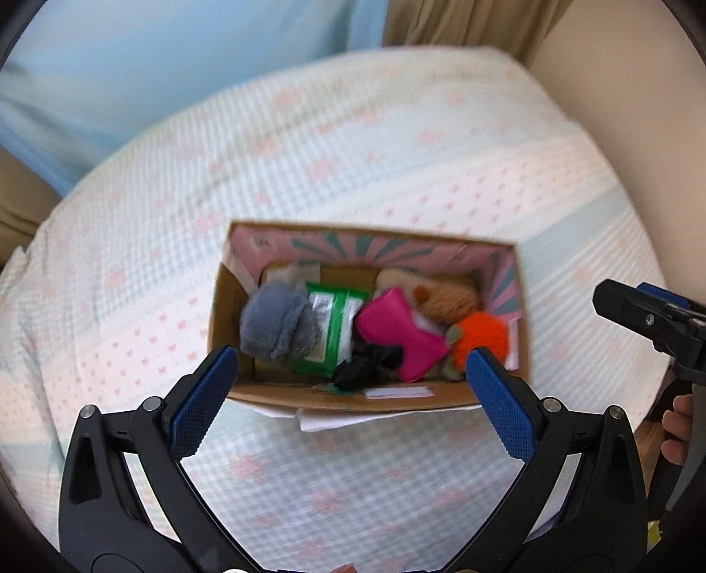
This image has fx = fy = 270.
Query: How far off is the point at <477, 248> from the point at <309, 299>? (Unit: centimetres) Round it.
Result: 20 centimetres
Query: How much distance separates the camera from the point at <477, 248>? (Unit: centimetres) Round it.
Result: 28 centimetres
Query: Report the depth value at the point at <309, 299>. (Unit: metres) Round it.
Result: 0.30 metres
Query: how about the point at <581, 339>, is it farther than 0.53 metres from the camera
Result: no
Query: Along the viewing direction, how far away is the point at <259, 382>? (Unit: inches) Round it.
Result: 11 inches
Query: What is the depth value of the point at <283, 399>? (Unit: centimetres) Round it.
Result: 21 centimetres
